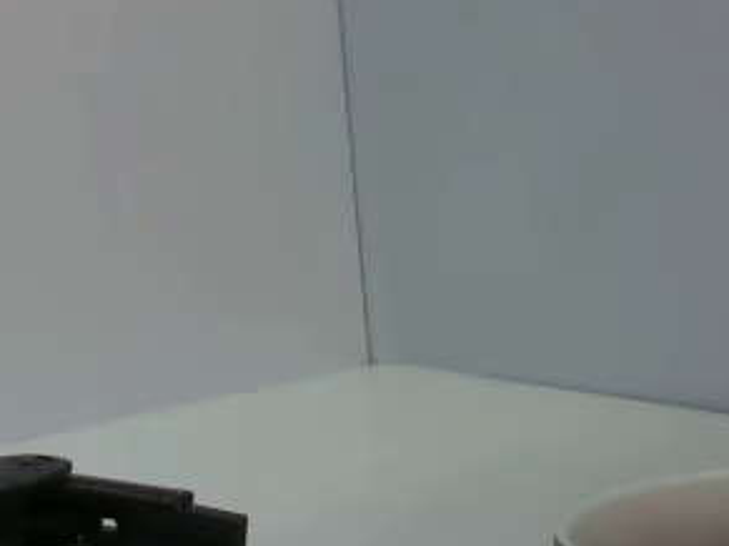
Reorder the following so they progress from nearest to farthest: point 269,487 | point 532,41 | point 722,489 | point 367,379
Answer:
point 722,489, point 269,487, point 532,41, point 367,379

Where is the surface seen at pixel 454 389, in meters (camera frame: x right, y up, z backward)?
(0.057, -0.073, -0.953)

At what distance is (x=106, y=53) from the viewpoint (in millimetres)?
950

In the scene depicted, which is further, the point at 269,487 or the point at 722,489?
the point at 269,487

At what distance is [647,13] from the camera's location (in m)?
0.815

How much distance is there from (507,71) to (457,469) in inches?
10.87

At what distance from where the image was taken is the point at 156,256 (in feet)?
3.212

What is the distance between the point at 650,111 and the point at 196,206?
315mm

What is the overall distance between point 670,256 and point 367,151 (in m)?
0.281

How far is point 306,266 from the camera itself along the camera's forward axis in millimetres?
1043

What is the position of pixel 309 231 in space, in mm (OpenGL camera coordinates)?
(-38, 28, -1042)

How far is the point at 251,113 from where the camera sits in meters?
1.010

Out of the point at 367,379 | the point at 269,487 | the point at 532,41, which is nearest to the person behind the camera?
the point at 269,487

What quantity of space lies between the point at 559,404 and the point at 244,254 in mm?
253

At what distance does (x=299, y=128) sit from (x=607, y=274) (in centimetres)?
26.4

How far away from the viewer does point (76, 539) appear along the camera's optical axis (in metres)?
0.410

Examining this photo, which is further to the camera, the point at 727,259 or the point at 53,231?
the point at 53,231

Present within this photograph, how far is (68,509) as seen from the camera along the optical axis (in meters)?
0.409

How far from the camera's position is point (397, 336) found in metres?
1.050

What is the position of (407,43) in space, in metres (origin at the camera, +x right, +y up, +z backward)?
(0.027, 0.148, -0.990)

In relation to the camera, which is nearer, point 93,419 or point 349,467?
point 349,467

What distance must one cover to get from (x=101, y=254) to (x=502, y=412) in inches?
10.89

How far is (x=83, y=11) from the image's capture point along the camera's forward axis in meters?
0.940
